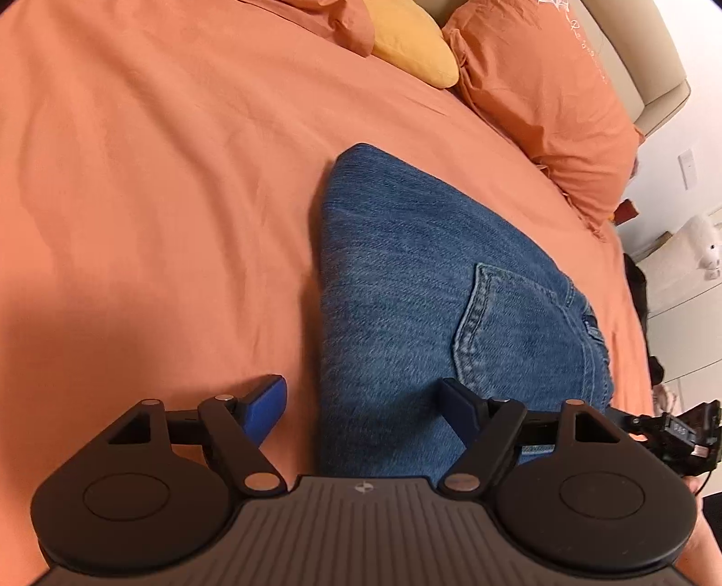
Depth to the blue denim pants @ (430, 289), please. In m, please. 0.173 meters
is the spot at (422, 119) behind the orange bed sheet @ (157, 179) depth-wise yes
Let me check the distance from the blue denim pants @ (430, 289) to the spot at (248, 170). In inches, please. 4.9 inches
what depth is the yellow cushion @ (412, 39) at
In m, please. 0.384 meters
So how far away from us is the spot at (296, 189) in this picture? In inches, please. 7.7 inches
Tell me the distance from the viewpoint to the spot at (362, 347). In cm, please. 14.6 centimeters
